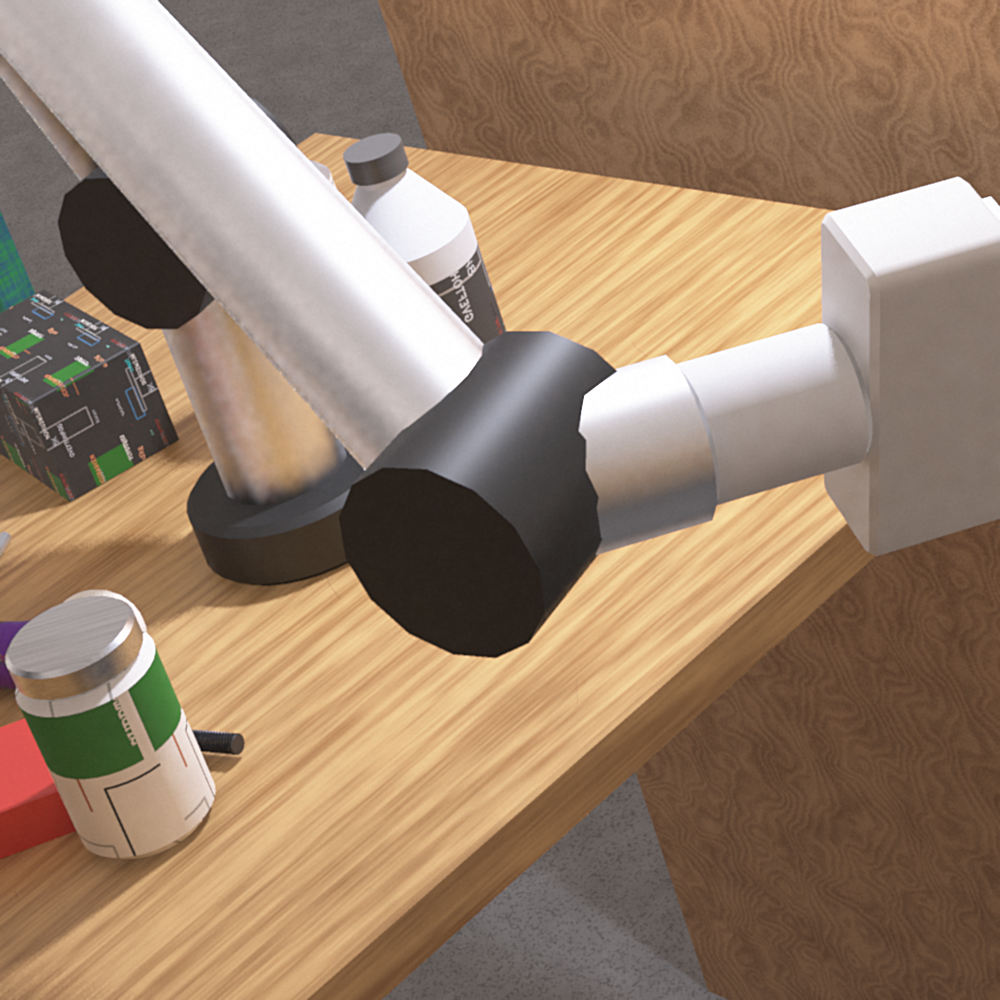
**Question:** how far away is the surface at [821, 176] from the camera in this shot
I need it in meters.
**Answer:** 1.67 metres

**Question:** Along the viewing direction, how far away is the box located at [75, 397], in meters?
**Answer:** 1.49 metres

**Question:** dist the box located at [75, 397] to the jar located at [110, 727], in meters?
**Answer:** 0.36 metres

**Question:** Tell me the distance from the camera to the surface at [434, 272]. I need it in meters.
**Answer:** 1.38 metres

**Question:** Using depth, how far is the surface at [821, 176] from the surface at [308, 469], in meters?
**Answer:** 0.46 metres

**Question:** Report the point-to-point distance between the surface at [434, 272] and the surface at [163, 351]. I need it in meters.
**Answer:** 0.31 metres

**Question:** Could you work out the distance between the surface at [867, 466] and the surface at [511, 526], in meters?
**Answer:** 0.16 metres

